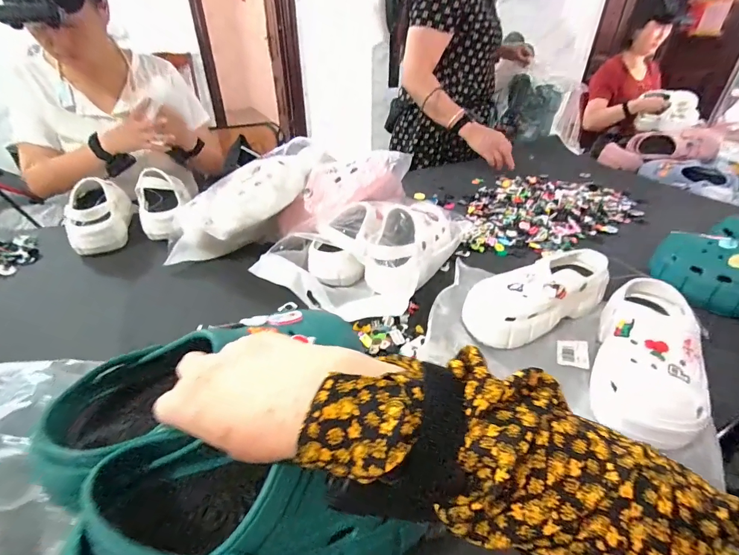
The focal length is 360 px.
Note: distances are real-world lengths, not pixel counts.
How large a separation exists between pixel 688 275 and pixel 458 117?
2.223 feet

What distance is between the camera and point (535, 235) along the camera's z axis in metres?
0.84

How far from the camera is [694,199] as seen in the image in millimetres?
1264

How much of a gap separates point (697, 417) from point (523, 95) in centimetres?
138.9

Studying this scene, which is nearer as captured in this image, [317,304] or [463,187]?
[317,304]

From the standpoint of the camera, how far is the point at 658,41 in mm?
1999

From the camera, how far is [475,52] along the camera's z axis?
1.09 metres

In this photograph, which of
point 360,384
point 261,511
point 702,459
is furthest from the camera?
point 702,459

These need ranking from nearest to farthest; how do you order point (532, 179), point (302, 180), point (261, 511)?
point (261, 511) < point (302, 180) < point (532, 179)

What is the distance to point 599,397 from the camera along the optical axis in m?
0.45

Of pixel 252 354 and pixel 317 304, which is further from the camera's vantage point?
pixel 317 304

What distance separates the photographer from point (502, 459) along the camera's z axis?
0.16 m

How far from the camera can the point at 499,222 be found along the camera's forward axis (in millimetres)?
870

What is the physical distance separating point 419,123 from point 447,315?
0.88m

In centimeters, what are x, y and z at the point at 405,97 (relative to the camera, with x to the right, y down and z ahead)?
(12.5, -61.7, 124.5)

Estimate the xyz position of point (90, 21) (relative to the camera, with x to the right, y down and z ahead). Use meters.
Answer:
(-0.605, -0.554, 0.785)

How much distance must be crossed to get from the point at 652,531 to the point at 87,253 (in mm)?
927

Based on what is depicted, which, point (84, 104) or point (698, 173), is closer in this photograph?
point (84, 104)

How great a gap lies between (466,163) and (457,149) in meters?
0.06

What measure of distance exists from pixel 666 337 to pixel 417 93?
3.109 ft

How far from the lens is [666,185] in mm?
1306

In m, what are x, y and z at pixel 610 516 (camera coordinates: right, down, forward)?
(0.110, 0.110, 0.166)

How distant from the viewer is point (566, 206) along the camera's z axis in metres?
0.91
